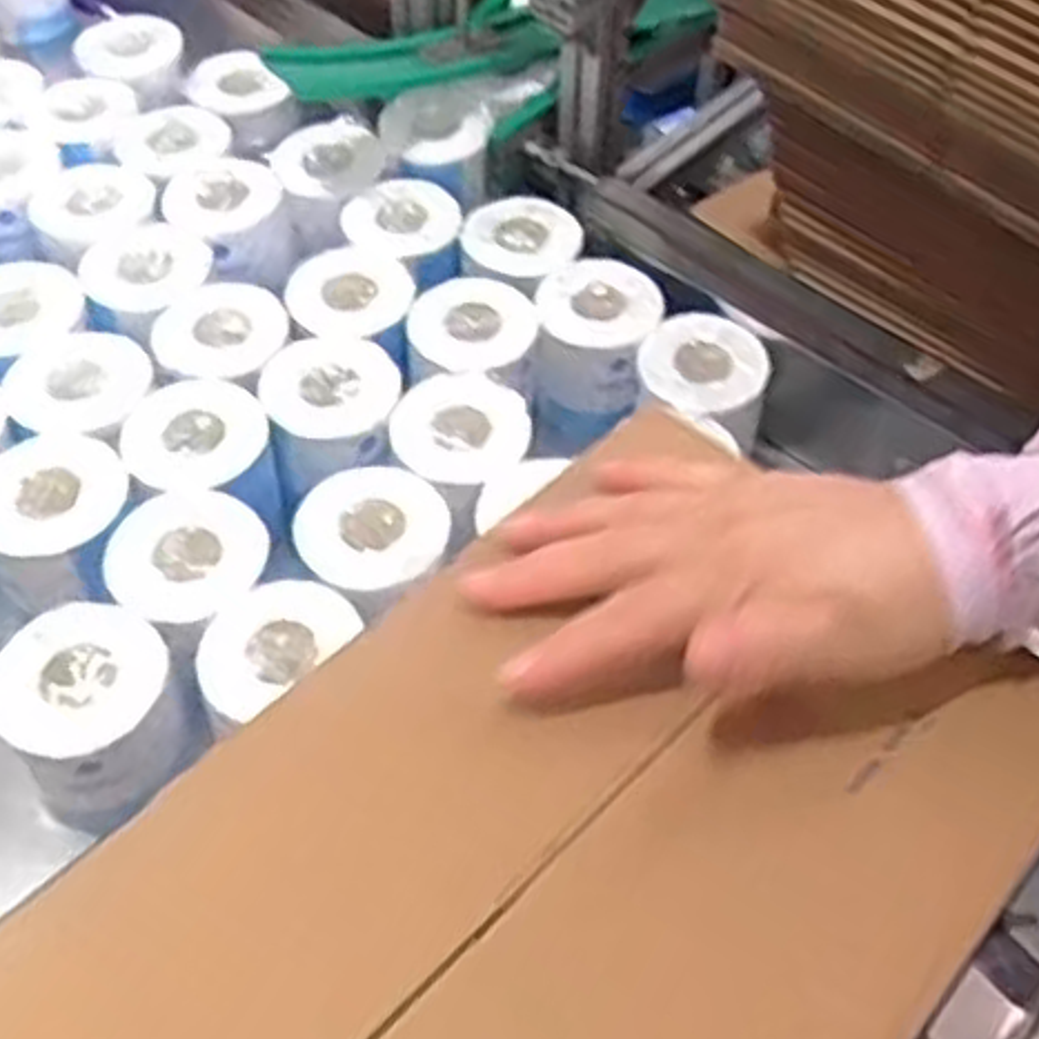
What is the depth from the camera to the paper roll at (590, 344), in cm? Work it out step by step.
Edge pixels: (583, 258), (575, 454)
Real size parallel to the image plane ≈ 16.4 cm
Apparent size = √((583 − 575)² + (454 − 258)²) = 196 px
Focal length ≈ 1270 px
Distance = focal length × real size / apparent size = 1270 × 16.4 / 196 = 106.3 cm
